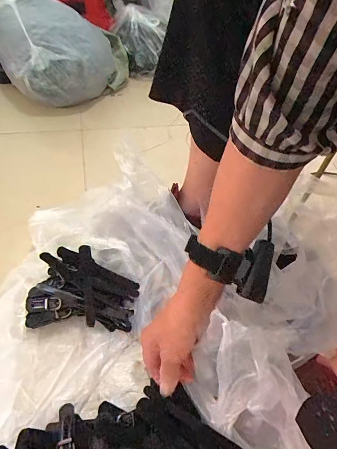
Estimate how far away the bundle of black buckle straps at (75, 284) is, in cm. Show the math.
Endpoints: (28, 292), (139, 292)
True span ≈ 15.8 cm
Span in the image = 139 - 28 = 111 px
Focal length ≈ 300 px
Distance from the camera = focal length × true span / span in the image = 300 × 15.8 / 111 = 42.7 cm
